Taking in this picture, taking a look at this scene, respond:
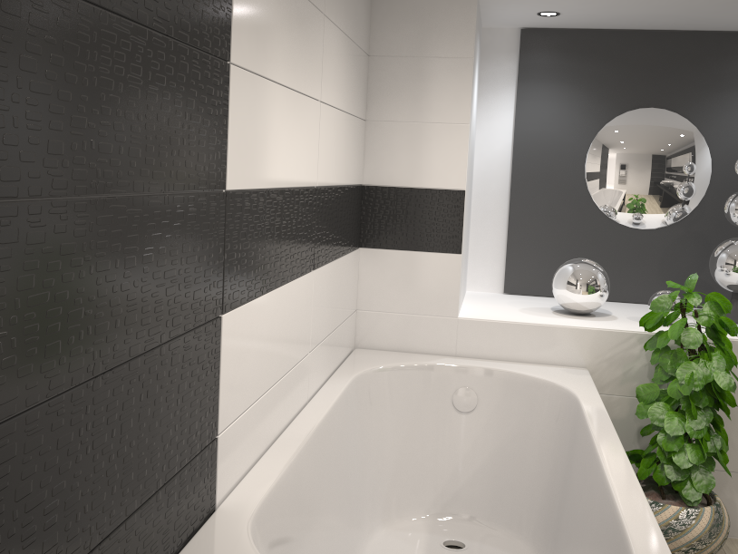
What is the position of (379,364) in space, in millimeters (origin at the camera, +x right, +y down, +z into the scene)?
(43, 361, 3322)

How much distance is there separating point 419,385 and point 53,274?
242 cm

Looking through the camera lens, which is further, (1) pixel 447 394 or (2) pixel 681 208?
(2) pixel 681 208

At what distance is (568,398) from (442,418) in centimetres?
57

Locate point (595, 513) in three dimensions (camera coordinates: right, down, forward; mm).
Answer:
(626, 654, 2262)

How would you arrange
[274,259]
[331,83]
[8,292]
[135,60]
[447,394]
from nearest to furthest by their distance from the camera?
[8,292] → [135,60] → [274,259] → [331,83] → [447,394]

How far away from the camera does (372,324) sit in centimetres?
360

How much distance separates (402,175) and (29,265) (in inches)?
101

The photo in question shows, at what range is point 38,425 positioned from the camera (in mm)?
1098

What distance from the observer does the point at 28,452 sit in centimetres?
108

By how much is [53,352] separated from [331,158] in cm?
183

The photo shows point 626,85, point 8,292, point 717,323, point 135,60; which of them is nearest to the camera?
point 8,292

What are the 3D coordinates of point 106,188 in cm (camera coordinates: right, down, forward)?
(-41, -14, 123)

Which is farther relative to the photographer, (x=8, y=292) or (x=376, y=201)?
(x=376, y=201)

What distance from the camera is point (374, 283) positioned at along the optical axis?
357 centimetres

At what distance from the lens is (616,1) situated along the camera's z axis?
344 centimetres

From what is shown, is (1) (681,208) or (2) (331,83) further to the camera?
(1) (681,208)

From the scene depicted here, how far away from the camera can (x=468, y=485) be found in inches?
134

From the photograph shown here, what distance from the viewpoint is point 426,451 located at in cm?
340

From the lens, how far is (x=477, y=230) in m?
4.31

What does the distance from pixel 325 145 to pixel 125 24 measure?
151cm

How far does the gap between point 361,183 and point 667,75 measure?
1.75 metres

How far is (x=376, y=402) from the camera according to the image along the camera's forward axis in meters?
3.28
